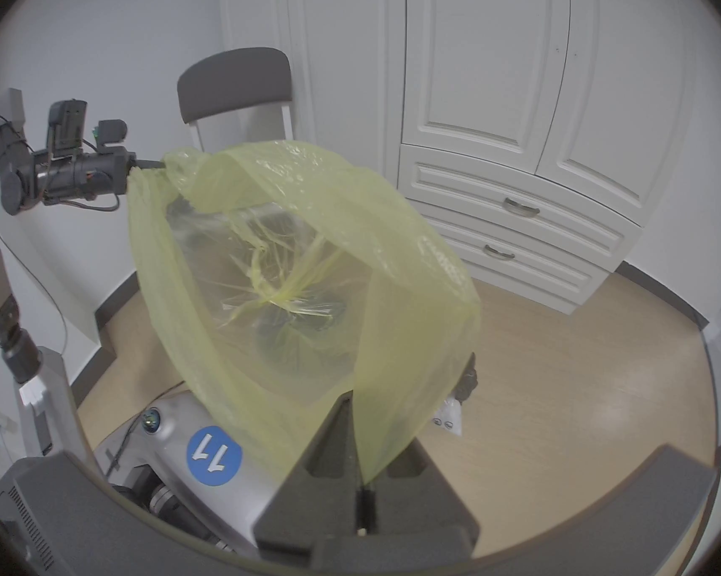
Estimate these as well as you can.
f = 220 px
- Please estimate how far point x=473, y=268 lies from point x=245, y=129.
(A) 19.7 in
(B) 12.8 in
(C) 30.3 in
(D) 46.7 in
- (D)
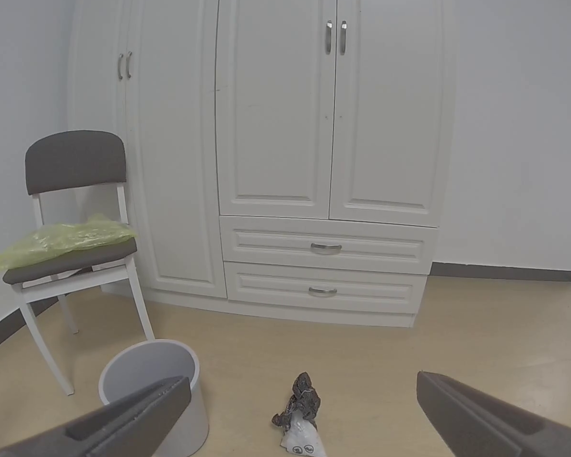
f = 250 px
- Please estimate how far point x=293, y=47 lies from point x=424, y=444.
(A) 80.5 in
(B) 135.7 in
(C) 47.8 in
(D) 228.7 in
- (C)
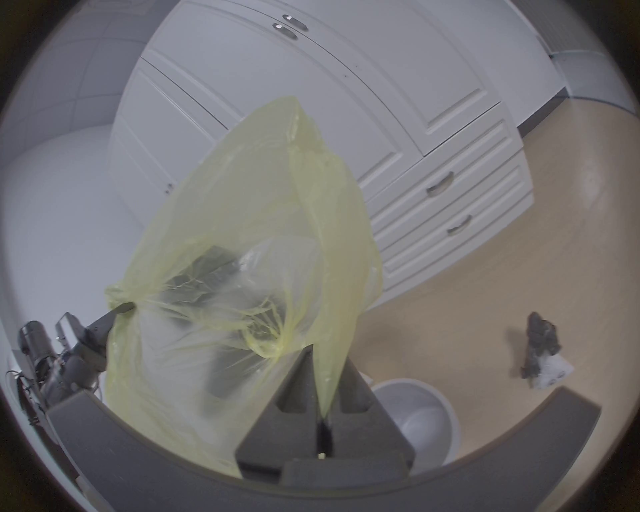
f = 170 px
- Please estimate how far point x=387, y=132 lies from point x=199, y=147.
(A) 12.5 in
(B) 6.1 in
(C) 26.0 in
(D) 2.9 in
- (C)
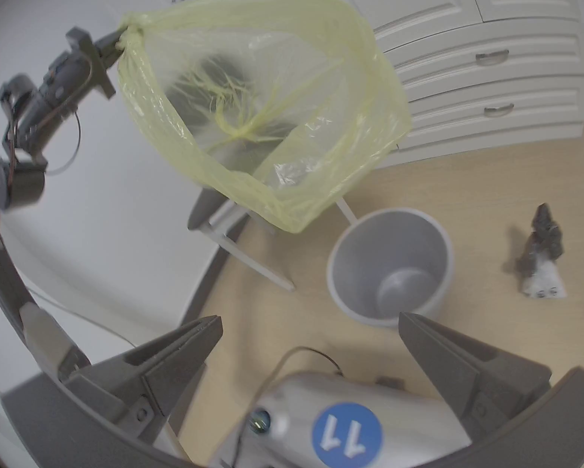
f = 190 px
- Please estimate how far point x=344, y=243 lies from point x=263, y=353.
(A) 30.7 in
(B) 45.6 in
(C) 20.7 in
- (C)
